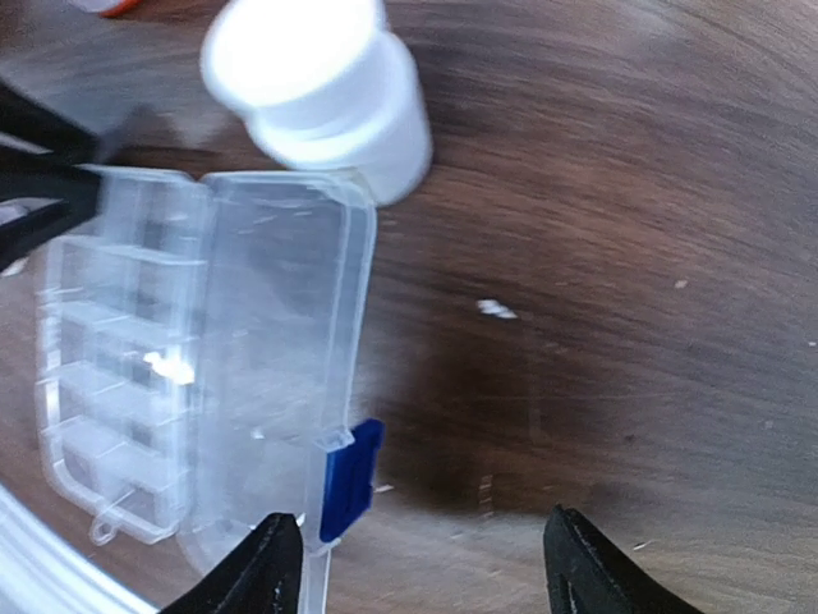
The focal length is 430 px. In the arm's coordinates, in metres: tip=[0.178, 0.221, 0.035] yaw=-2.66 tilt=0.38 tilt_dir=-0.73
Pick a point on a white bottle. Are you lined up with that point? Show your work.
White bottle: at (322, 86)
Spot straight below the gripper: (435, 481)
Offset right in the picture ~ -0.010 m
Offset up in the picture ~ 0.089 m
Picture right, in the arm's axes = (cos(yaw), sin(yaw)) = (cos(-2.66), sin(-2.66)) = (-0.886, -0.463)
Picture up, in the arm's axes = (-sin(yaw), cos(yaw)) = (0.463, -0.886)
Move = offset right * picture right + offset up * picture up = -0.010 * (-0.886, -0.463) + 0.089 * (0.463, -0.886) = (0.050, -0.074) m
Goal = tip + move = (0.178, 0.221) + (0.050, -0.074) = (0.228, 0.147) m
Length of the move = sqrt(0.050**2 + (-0.074)**2) = 0.089 m
Lined up (within 0.02 m)? 0.089 >= 0.02, so no
